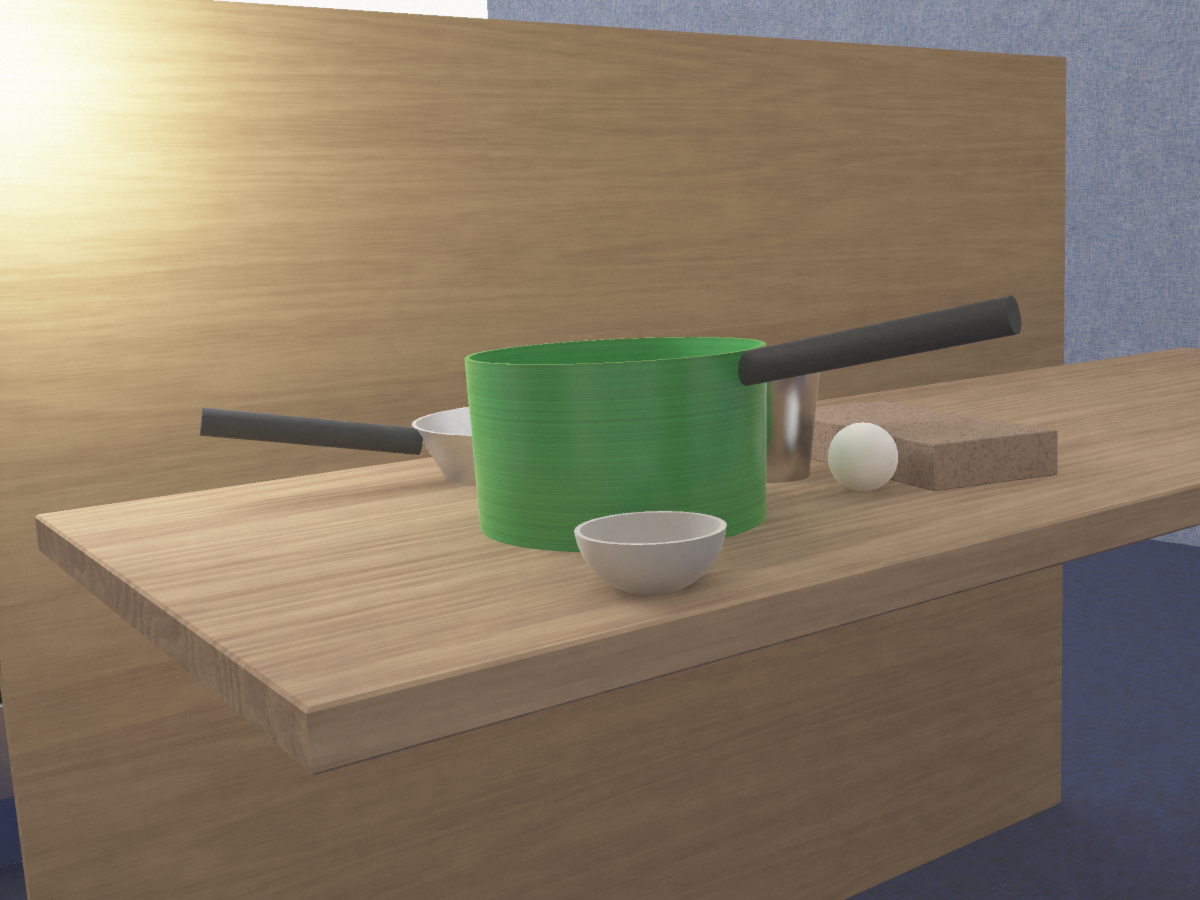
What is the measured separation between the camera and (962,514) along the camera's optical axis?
82.8cm

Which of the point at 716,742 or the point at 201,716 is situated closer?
the point at 201,716

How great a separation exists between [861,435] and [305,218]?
0.666m

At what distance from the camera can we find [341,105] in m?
1.305

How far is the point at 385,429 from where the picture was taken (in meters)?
1.027

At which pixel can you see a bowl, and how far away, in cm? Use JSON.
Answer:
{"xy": [651, 559], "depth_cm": 64.8}

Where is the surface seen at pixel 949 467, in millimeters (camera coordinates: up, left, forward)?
(-12, -249, 907)

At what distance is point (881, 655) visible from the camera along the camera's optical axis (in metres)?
1.847

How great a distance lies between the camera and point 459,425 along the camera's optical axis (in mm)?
1145

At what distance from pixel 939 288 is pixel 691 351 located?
1015mm

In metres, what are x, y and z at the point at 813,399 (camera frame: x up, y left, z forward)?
(0.038, -0.162, 0.965)

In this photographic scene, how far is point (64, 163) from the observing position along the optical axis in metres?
1.163

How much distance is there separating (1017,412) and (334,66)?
2.535 ft

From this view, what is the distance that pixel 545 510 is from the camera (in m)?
0.780

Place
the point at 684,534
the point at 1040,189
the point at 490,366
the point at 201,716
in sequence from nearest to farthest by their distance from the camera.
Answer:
the point at 684,534, the point at 490,366, the point at 201,716, the point at 1040,189

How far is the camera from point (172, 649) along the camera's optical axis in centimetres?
69.3

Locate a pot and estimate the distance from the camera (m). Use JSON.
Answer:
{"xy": [658, 420], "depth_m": 0.760}

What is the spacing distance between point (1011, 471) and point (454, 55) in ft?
2.536

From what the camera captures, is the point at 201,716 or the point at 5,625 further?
the point at 201,716
